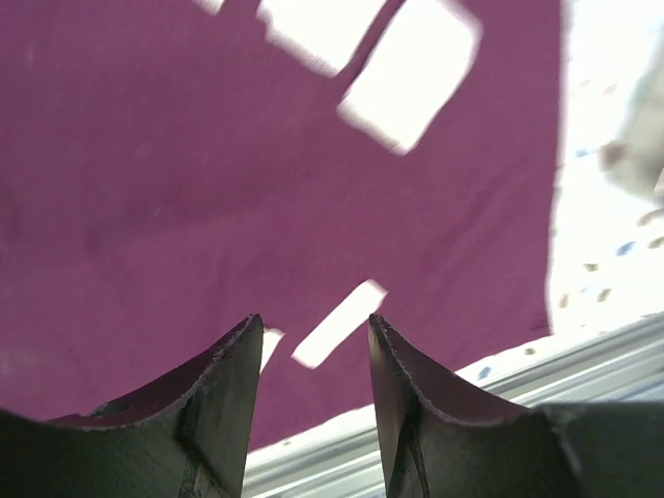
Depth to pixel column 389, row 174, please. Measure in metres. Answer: approx. 0.229 metres
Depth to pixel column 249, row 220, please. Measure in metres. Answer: approx. 0.219 metres
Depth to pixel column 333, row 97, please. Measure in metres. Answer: approx. 0.201 metres
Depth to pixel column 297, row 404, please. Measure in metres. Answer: approx. 0.289 metres
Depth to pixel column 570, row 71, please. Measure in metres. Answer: approx. 0.232 metres
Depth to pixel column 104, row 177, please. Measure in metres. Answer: approx. 0.191 metres
